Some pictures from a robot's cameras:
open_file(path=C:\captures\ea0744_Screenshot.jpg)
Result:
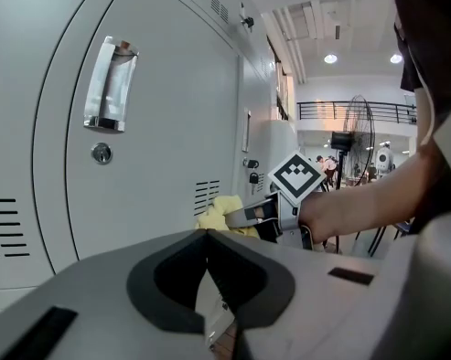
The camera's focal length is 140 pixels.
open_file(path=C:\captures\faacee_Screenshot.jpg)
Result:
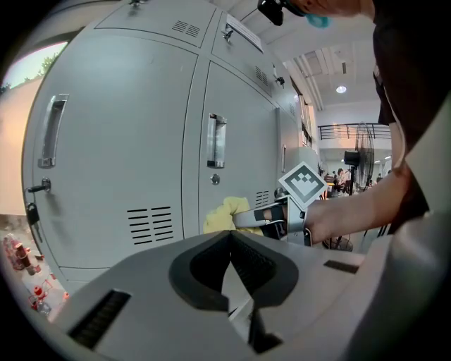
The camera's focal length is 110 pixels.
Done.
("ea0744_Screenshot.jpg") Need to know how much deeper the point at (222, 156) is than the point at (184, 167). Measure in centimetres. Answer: 8.1
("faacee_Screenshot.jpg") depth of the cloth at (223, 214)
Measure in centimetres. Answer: 19.0
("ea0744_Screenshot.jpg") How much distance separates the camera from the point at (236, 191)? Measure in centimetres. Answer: 33.8
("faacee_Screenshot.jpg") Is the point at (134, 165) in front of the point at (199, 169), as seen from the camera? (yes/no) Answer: Yes
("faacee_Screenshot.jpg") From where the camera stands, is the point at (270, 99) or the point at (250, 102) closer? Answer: point at (250, 102)
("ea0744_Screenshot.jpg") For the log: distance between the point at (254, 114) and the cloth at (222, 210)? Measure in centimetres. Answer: 29.1
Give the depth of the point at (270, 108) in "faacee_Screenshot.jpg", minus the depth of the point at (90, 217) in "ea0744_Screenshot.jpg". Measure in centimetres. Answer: 22.7
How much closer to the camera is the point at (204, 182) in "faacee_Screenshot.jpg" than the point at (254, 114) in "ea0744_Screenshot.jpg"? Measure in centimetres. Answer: 18.7
